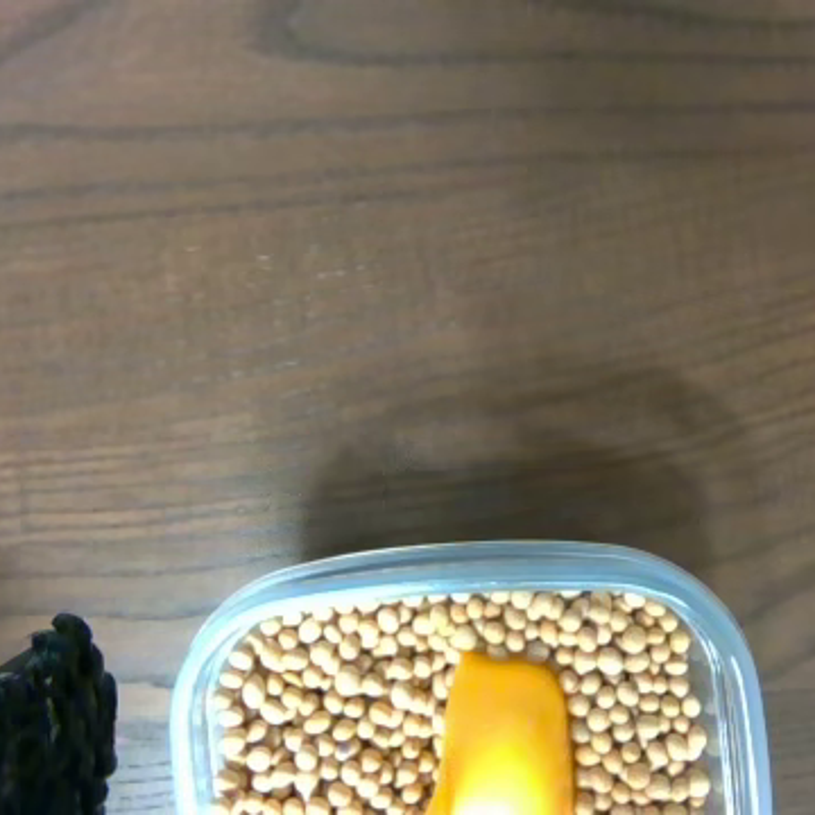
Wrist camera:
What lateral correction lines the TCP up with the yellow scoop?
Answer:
right by 1.5 centimeters
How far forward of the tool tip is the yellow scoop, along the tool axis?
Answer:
about 6.5 centimeters
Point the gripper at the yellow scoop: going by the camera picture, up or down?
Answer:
down
